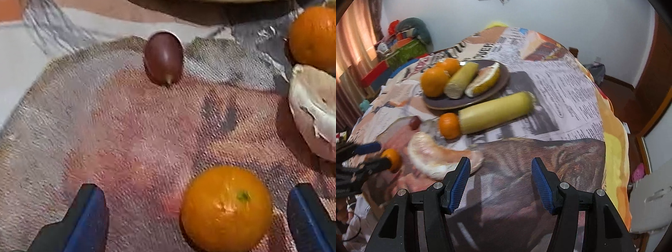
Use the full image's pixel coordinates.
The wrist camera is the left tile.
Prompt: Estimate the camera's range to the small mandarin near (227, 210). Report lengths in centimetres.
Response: Approximately 11 cm.

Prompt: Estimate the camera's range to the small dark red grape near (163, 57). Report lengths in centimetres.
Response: Approximately 17 cm.

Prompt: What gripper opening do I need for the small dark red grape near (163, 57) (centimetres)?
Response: 2 cm or so.

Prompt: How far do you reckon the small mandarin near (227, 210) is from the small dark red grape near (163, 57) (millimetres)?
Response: Roughly 83 mm.

